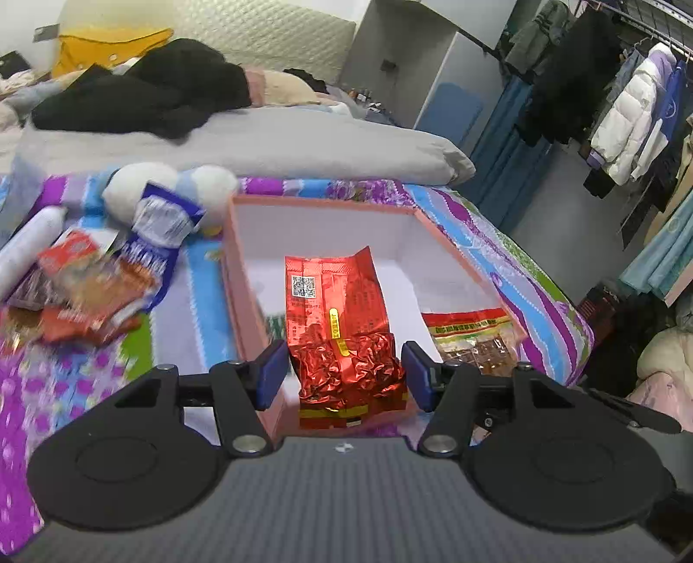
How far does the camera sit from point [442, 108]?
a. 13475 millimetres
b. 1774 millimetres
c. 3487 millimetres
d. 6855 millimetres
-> b
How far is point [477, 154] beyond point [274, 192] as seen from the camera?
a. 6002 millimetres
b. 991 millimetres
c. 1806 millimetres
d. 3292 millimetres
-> c
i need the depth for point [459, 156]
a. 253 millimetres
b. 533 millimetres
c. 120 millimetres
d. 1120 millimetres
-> d
